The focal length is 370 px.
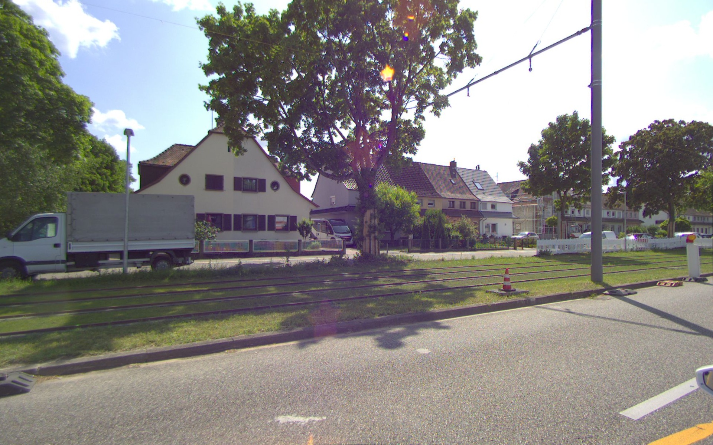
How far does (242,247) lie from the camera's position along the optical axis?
26558 mm

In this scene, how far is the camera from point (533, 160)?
85.7ft

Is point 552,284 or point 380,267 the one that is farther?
point 380,267

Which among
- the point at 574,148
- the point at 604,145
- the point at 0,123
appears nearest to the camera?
the point at 0,123

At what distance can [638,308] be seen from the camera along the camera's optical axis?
23.7 ft

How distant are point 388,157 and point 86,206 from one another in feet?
43.2

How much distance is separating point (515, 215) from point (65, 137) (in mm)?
55287

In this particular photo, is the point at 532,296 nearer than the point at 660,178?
Yes

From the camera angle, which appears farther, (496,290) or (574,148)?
(574,148)

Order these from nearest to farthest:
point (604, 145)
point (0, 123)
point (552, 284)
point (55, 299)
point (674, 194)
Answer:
1. point (55, 299)
2. point (552, 284)
3. point (0, 123)
4. point (604, 145)
5. point (674, 194)

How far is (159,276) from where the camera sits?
37.1 ft

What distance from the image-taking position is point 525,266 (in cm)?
1533

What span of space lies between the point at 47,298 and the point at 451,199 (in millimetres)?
41878

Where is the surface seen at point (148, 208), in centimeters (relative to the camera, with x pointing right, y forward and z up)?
(-744, 1288, 58)

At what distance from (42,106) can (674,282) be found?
65.2ft

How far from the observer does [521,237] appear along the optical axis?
130 ft

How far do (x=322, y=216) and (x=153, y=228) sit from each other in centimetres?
2335

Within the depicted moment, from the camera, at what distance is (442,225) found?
3091 centimetres

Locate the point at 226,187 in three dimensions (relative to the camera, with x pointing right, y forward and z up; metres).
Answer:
(-10.01, 27.53, 2.72)

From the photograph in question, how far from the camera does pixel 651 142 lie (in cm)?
3354

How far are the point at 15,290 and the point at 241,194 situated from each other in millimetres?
19274

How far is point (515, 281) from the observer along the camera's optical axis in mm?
10671

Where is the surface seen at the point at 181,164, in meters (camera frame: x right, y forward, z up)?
(-12.60, 25.98, 4.12)
